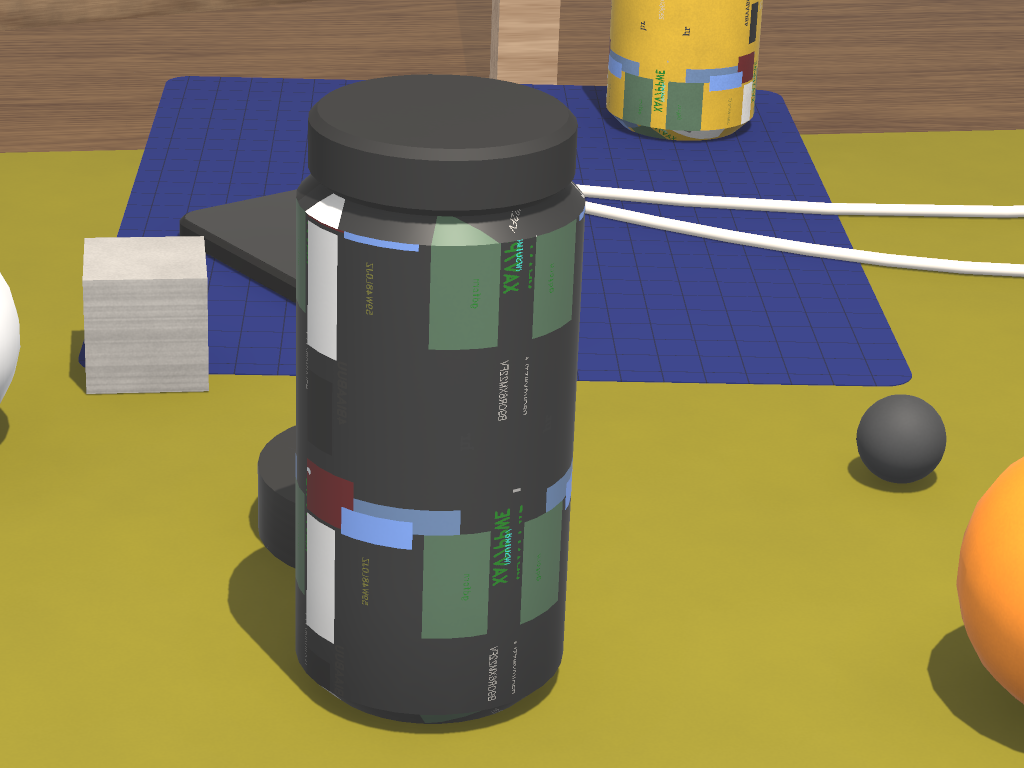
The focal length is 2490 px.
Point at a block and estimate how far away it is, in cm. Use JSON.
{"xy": [145, 314], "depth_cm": 73.7}
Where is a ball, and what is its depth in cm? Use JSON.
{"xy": [901, 438], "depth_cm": 69.4}
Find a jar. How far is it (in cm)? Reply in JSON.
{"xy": [435, 393], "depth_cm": 53.9}
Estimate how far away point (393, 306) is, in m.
0.533
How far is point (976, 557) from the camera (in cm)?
57.4
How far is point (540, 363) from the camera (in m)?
0.547
